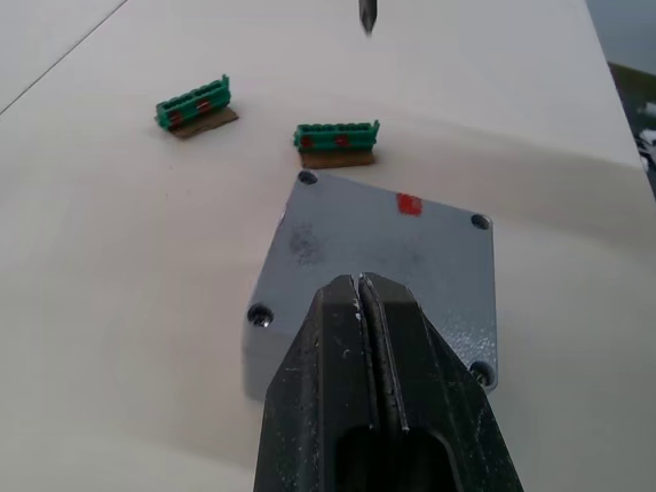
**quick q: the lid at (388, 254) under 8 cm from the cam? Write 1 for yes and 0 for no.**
0

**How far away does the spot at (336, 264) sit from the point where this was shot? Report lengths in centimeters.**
14.0 cm

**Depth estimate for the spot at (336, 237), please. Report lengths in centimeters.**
15.0 cm

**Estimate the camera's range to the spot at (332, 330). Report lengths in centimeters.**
7.1 cm

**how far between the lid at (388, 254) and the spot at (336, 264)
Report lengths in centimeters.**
1.9 cm

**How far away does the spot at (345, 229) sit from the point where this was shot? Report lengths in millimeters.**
153 mm

